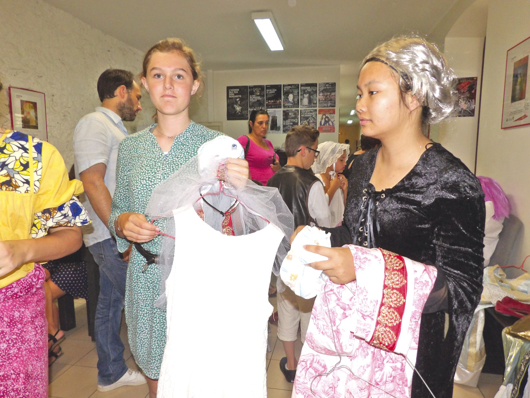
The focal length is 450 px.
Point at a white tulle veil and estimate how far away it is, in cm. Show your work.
Position in the image: (215, 204)
Edges: (147, 207), (282, 199)
Apparent size = sqrt((282 - 147)**2 + (207 - 199)**2) = 135 px
Actual size ~ 44.6 cm
Depth = focal length * actual size / apparent size = 450 * 44.6 / 135 = 148.7 cm
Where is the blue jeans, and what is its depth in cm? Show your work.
Position in the image: (109, 312)
Edges: (109, 238), (110, 383)
Apparent size = sqrt((110 - 109)**2 + (383 - 238)**2) = 145 px
Actual size ~ 82.3 cm
Depth = focal length * actual size / apparent size = 450 * 82.3 / 145 = 255.4 cm
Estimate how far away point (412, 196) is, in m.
1.389
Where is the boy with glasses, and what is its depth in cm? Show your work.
Position in the image: (303, 213)
Edges: (290, 380), (305, 125)
Apparent size = sqrt((305 - 290)**2 + (380 - 125)**2) = 255 px
Actual size ~ 160.7 cm
Depth = focal length * actual size / apparent size = 450 * 160.7 / 255 = 283.6 cm
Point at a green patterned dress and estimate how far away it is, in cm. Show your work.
Position in the image: (136, 200)
Edges: (142, 370), (155, 124)
Apparent size = sqrt((155 - 142)**2 + (370 - 124)**2) = 246 px
Actual size ~ 88.9 cm
Depth = focal length * actual size / apparent size = 450 * 88.9 / 246 = 162.6 cm
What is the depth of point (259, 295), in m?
1.386
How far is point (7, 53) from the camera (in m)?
3.633
